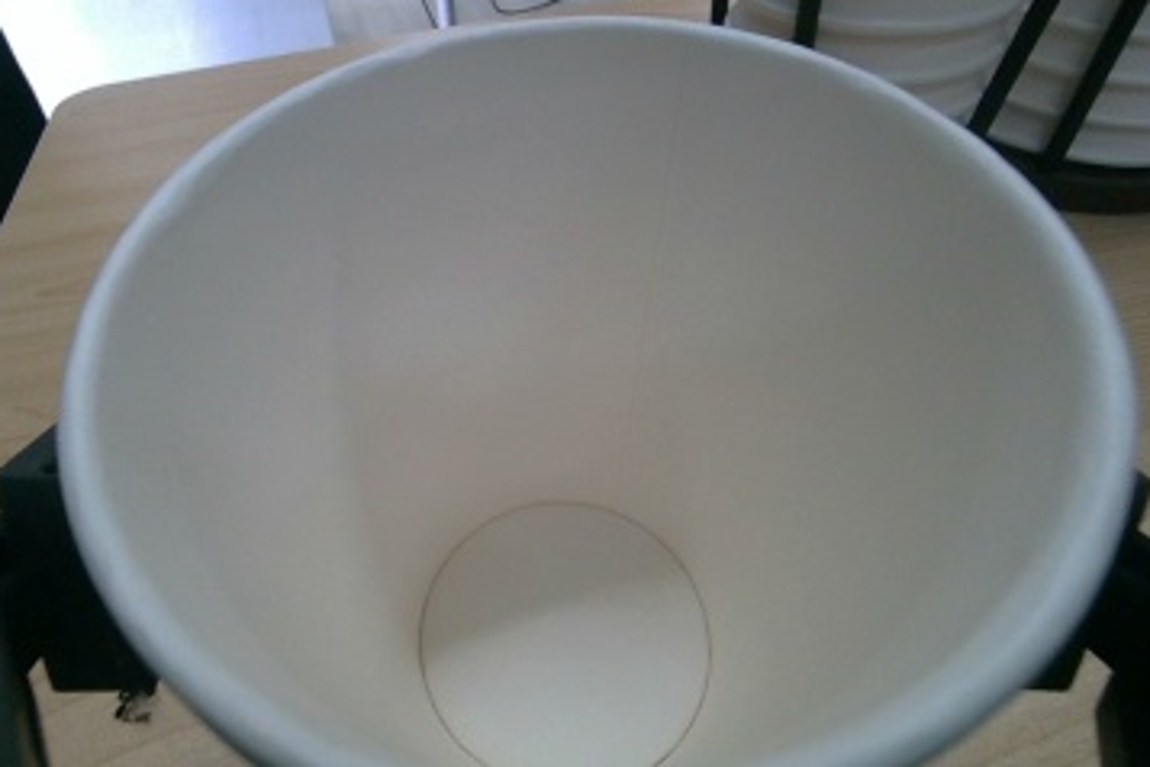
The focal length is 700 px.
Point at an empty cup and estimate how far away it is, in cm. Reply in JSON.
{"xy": [565, 398], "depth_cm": 13.3}
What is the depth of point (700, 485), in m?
0.13
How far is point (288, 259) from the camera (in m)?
0.09
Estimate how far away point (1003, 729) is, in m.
0.14
